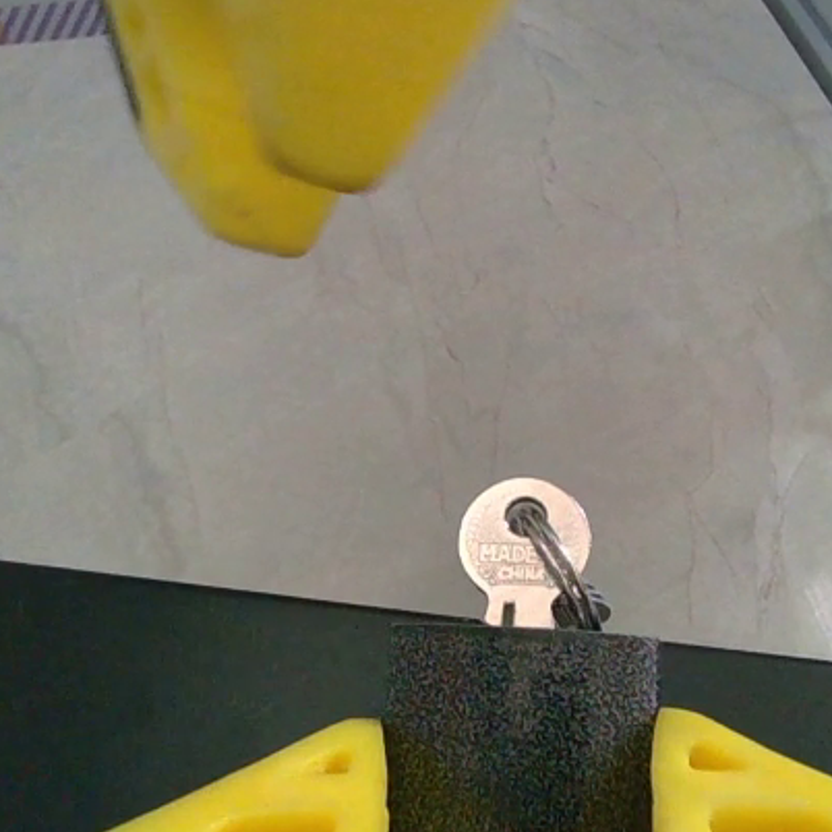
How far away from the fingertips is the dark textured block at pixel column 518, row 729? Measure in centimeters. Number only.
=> 1.0
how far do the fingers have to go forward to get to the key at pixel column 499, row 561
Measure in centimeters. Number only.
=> 1.8
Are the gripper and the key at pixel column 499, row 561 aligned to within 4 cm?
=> yes
